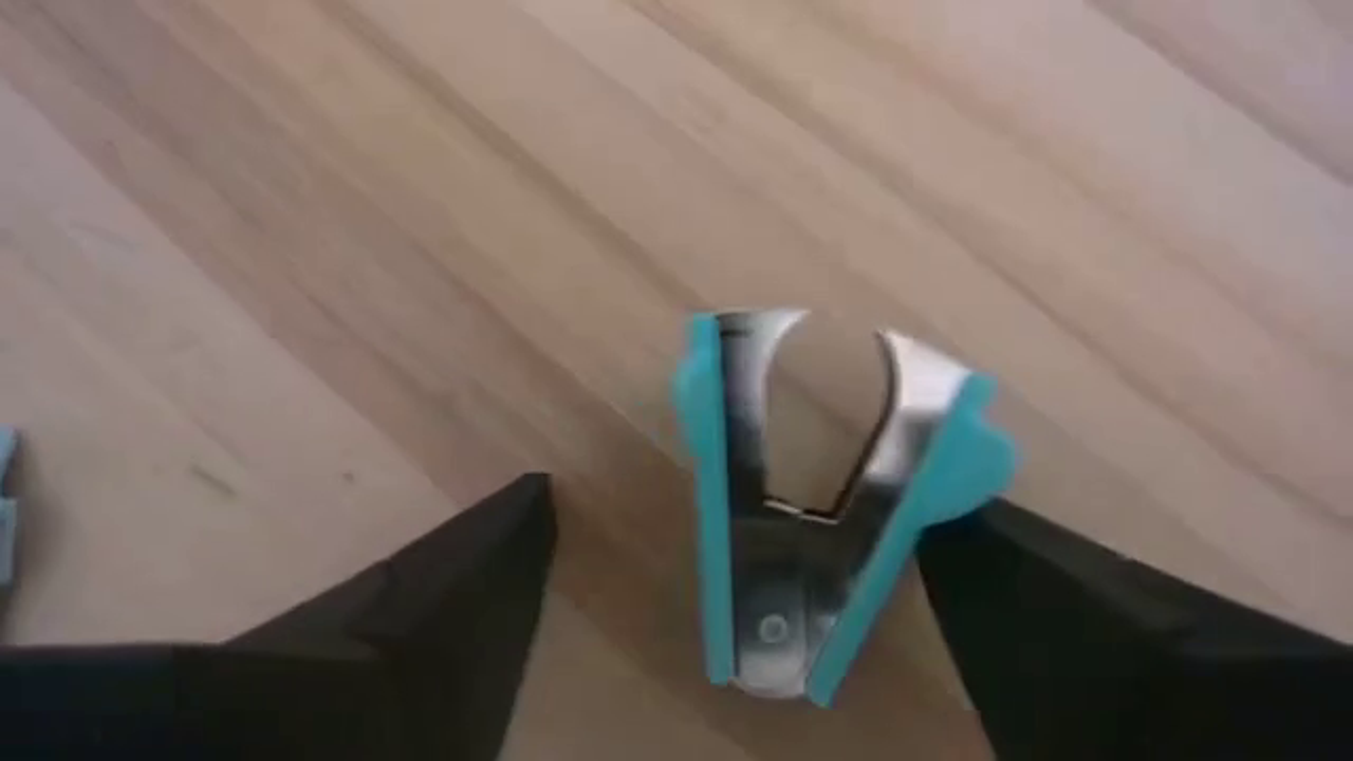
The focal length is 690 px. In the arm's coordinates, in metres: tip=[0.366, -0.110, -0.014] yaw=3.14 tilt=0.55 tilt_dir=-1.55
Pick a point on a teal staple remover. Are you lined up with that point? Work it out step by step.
Teal staple remover: at (800, 567)
Spot straight below the gripper: (736, 501)
Error right in the picture: about 0.006 m
Error up in the picture: about -0.008 m
Picture right, in the arm's axes = (cos(yaw), sin(yaw)) = (cos(3.14), sin(3.14)) = (-1.000, 0.002)
Picture up, in the arm's axes = (-sin(yaw), cos(yaw)) = (-0.002, -1.000)
Move = error right * picture right + error up * picture up = 0.006 * (-1.000, 0.002) + (-0.008) * (-0.002, -1.000) = (-0.006, 0.008) m
Target = tip + move = (0.366, -0.110) + (-0.006, 0.008) = (0.360, -0.102) m
Length of the move = sqrt((-0.006)^2 + 0.008^2) = 0.010 m
Lined up (within 0.02 m)? 0.010 < 0.02, so yes
